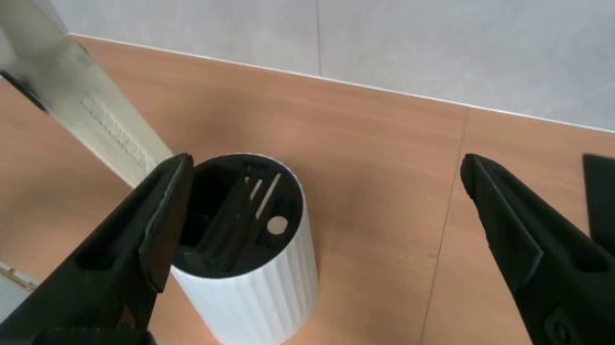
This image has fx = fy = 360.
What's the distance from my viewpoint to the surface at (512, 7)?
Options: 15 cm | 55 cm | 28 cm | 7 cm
55 cm
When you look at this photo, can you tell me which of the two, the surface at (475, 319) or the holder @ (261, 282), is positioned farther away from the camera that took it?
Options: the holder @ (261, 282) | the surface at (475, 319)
the surface at (475, 319)
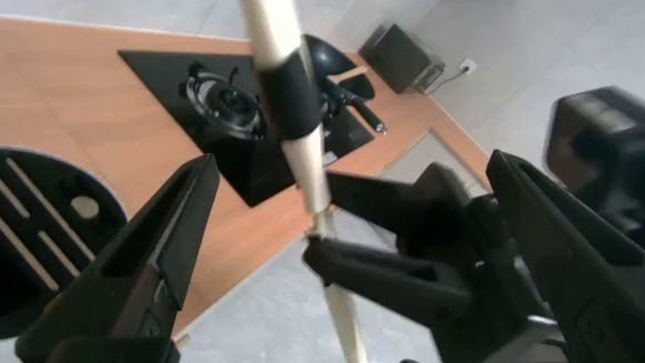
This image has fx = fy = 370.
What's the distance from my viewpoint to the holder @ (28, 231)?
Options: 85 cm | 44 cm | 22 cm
22 cm
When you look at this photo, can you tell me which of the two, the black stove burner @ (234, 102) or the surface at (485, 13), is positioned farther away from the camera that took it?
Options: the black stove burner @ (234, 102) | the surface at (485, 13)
the surface at (485, 13)
